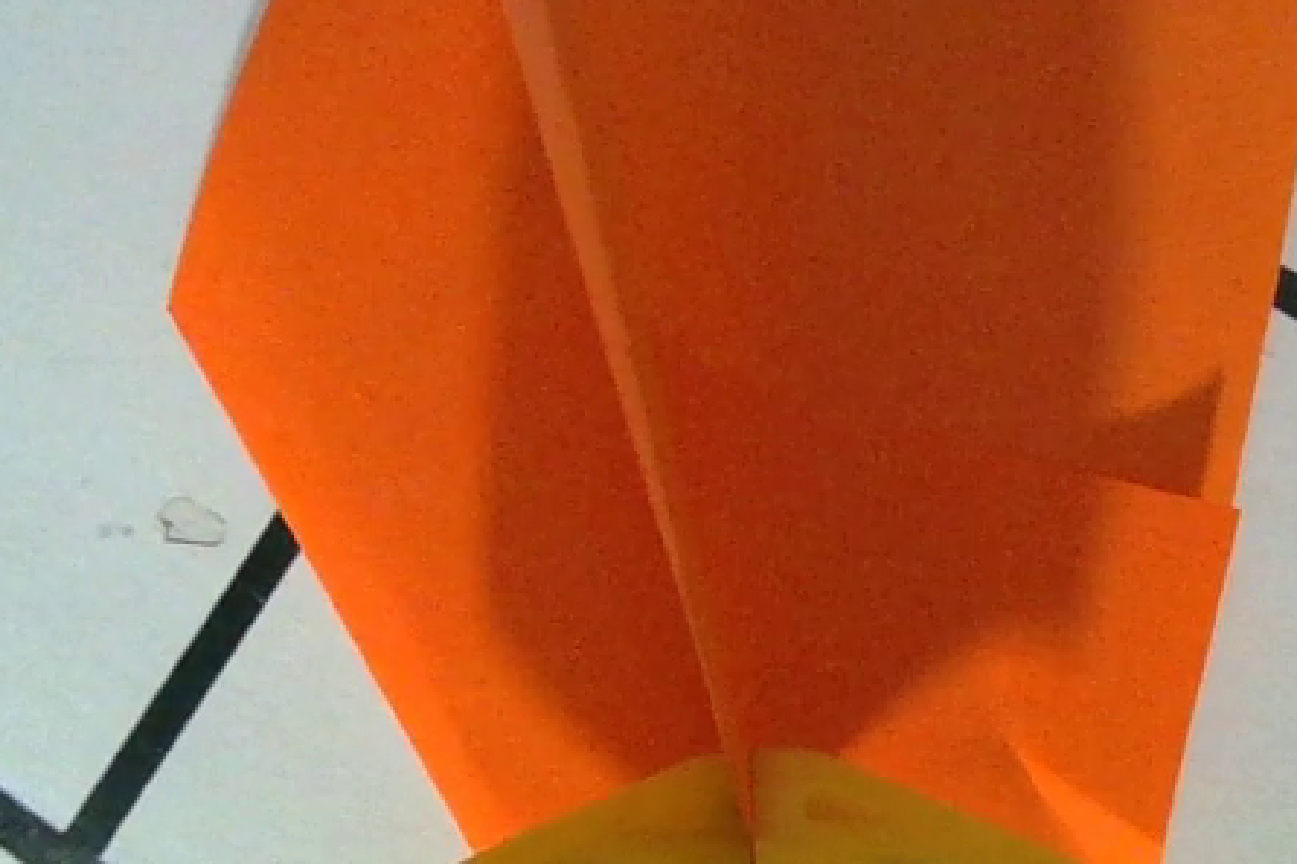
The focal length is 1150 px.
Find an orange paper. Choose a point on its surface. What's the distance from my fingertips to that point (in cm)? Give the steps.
Where the fingertips would meet: at (748, 817), depth ≈ 9.3 cm
Orange paper: at (728, 280), depth ≈ 10.3 cm
Forward = object depth - fingertip depth = 10.3 - 9.3 = 1.0 cm
Right of the fingertips ≈ -0.2 cm
Down from the fingertips ≈ -4.4 cm
Total distance = √(forward² + right² + down²) = √(1.0² + (-0.2)² + (-4.4)²) = 4.5 cm
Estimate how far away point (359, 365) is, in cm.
10.3
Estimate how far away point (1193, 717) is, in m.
0.097
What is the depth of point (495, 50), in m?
0.108
